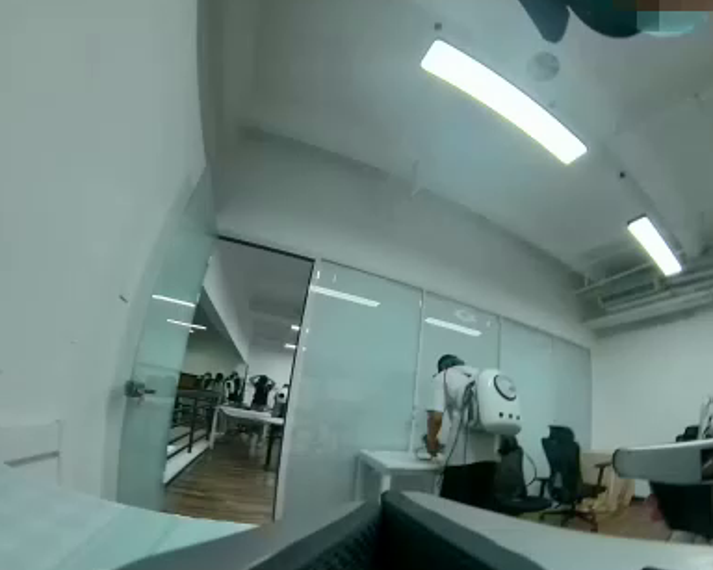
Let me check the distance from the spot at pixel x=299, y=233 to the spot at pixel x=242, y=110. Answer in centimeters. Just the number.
119.6
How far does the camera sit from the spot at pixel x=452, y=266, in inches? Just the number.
115.2
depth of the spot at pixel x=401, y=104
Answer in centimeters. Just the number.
209.8
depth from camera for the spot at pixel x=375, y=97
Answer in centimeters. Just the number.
207.4
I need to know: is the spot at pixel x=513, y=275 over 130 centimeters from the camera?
Yes.
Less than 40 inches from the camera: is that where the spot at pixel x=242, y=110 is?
No.
